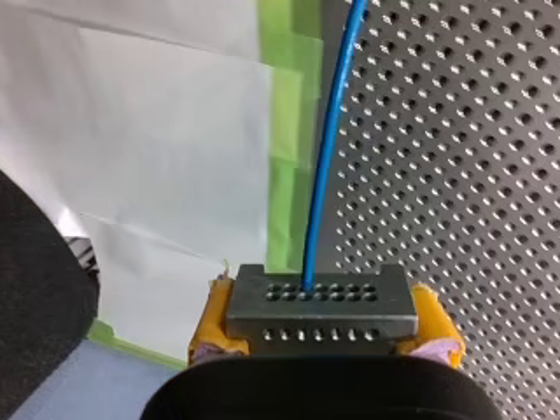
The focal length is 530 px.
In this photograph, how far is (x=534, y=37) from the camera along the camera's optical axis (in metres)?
0.33

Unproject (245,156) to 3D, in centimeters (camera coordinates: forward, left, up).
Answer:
(48.6, 3.1, 4.9)

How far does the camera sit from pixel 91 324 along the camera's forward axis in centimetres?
75.2

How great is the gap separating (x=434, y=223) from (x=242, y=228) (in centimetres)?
19.7

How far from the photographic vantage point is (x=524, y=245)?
0.41 metres

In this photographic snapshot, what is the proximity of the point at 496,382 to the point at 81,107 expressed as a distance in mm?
496

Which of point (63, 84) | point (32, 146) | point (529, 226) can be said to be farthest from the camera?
point (32, 146)

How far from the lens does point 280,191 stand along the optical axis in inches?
19.08

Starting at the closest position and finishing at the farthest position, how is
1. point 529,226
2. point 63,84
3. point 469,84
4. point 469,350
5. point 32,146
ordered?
1. point 469,84
2. point 529,226
3. point 469,350
4. point 63,84
5. point 32,146

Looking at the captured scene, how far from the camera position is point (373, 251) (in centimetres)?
47.7

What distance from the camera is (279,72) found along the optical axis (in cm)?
42.3

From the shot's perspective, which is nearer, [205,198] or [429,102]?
[429,102]

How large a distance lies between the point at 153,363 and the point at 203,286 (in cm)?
21.4

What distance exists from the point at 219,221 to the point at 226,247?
0.03 m

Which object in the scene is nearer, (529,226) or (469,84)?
(469,84)

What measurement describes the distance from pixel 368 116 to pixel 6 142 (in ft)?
1.46

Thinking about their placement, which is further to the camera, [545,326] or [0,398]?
[0,398]

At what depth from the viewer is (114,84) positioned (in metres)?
0.51

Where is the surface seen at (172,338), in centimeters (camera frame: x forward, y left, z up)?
(70.2, 14.1, -17.0)

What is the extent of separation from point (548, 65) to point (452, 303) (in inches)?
8.87

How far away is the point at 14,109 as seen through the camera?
23.43 inches

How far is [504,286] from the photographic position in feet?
1.44

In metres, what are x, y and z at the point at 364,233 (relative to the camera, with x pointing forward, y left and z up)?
(0.471, -0.077, -0.021)
